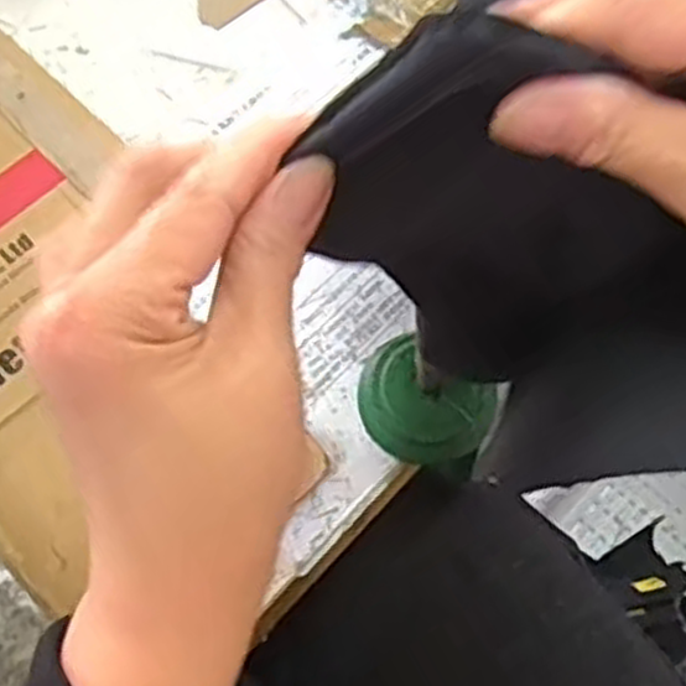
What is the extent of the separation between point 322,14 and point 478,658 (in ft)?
1.17

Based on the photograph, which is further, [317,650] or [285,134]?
[317,650]

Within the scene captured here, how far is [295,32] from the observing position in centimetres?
53.1

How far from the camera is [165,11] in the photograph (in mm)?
546

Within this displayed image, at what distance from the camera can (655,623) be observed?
946 mm

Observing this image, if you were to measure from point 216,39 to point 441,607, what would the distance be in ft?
1.10

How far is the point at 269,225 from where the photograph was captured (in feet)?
0.81

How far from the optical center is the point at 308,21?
534 millimetres

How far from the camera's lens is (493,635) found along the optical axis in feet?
1.45

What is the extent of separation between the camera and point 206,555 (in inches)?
9.00

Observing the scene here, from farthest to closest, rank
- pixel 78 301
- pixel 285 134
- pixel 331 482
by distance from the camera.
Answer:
pixel 331 482 → pixel 285 134 → pixel 78 301

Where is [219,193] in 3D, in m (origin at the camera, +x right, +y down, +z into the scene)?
(-0.031, -0.038, 0.236)

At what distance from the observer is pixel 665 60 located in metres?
0.23

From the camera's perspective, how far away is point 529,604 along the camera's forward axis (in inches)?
17.55

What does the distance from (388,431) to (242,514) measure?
0.628 feet

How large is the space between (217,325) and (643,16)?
0.430ft

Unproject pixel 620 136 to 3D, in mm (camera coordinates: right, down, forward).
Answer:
(72, -53, 239)

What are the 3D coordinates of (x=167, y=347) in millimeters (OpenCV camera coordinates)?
(-42, 1, 227)

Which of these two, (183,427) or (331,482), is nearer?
(183,427)

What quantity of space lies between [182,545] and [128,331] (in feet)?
0.17

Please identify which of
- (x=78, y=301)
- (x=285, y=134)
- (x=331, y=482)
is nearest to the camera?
(x=78, y=301)

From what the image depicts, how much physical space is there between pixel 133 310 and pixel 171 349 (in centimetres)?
1.4
